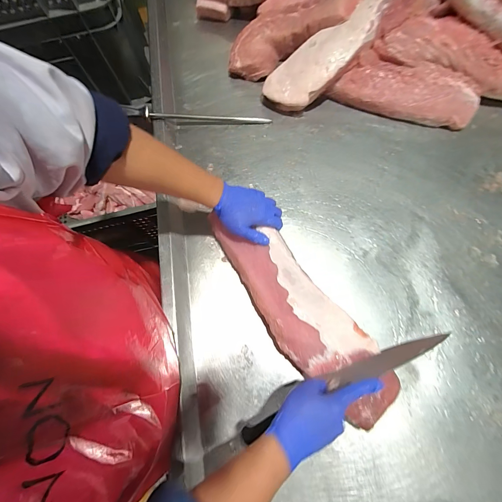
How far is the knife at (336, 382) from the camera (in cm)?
43.2
